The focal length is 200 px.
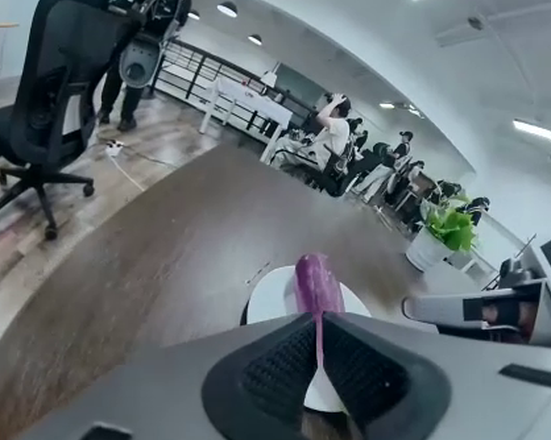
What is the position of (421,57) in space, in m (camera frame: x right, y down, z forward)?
(2.454, -2.967, 2.330)

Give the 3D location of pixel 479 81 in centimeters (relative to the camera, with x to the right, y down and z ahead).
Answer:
(359.8, -262.9, 200.1)

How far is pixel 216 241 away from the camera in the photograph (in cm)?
23.0

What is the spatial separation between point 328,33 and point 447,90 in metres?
2.52

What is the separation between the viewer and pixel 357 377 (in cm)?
6.8

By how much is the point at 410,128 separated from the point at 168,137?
5201 mm

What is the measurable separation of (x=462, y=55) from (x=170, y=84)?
5.26 m

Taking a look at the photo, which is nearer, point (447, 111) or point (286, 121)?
point (286, 121)

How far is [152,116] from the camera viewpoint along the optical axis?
2251 mm

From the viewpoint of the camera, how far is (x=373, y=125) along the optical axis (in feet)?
14.77

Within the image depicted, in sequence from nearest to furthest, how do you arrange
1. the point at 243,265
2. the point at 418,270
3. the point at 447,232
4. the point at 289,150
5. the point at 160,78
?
the point at 243,265, the point at 447,232, the point at 418,270, the point at 289,150, the point at 160,78

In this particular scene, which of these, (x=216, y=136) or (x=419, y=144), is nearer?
(x=216, y=136)

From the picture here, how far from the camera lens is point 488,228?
268.4cm

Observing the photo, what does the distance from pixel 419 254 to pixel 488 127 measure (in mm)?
5315

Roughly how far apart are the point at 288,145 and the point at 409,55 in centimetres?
305.3

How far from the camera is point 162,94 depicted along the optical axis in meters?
3.12

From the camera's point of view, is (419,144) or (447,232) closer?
(447,232)

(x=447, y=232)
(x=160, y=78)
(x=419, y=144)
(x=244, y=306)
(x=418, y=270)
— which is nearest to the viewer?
(x=244, y=306)

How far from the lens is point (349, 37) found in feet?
7.89

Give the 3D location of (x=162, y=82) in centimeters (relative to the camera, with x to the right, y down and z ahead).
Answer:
(-221.5, -252.4, 316.9)

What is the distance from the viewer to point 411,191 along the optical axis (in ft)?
13.12

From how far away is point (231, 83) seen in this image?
2.13 m

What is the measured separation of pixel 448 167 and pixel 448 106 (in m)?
1.75
